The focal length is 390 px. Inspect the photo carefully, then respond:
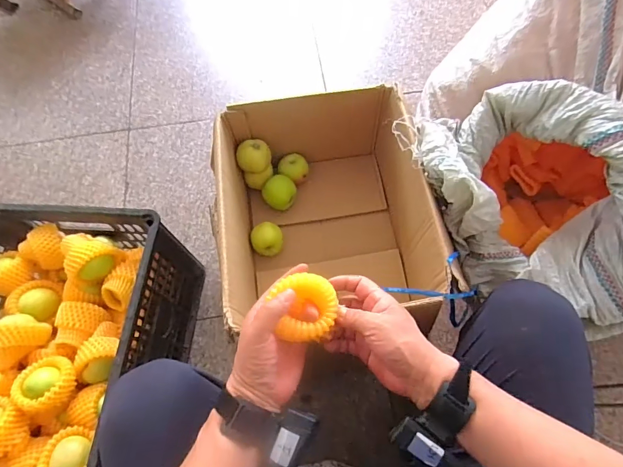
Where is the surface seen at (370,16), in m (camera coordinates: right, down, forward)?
(0.219, -0.793, 1.438)

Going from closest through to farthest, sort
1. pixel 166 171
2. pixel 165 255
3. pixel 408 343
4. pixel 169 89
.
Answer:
1. pixel 408 343
2. pixel 165 255
3. pixel 166 171
4. pixel 169 89

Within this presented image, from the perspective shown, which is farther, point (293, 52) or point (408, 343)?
point (293, 52)

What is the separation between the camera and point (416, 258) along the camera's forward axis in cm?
66.4

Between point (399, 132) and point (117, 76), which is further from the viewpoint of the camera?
point (117, 76)

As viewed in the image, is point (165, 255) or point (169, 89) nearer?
point (165, 255)

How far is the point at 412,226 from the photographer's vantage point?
66.4cm

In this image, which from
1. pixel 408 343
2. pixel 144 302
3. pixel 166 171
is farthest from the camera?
pixel 166 171

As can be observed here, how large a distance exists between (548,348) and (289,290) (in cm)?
31.1

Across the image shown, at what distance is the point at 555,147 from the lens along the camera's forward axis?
830mm

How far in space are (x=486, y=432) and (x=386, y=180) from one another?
0.55 meters

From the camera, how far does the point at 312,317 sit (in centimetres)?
41.8

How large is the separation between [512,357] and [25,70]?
5.550ft

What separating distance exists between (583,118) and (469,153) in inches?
6.40

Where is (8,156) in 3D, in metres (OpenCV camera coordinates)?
(-0.922, -0.234, 1.222)

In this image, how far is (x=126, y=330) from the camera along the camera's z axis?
65.7 centimetres

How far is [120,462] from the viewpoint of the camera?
435 mm

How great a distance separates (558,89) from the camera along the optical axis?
582 mm

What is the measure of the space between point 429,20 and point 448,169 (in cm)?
113.0

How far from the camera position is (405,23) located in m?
1.42

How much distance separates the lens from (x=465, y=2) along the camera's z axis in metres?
1.45

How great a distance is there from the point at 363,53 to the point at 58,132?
1022 millimetres

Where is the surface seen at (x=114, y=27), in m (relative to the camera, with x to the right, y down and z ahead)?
(-0.702, -0.734, 1.434)
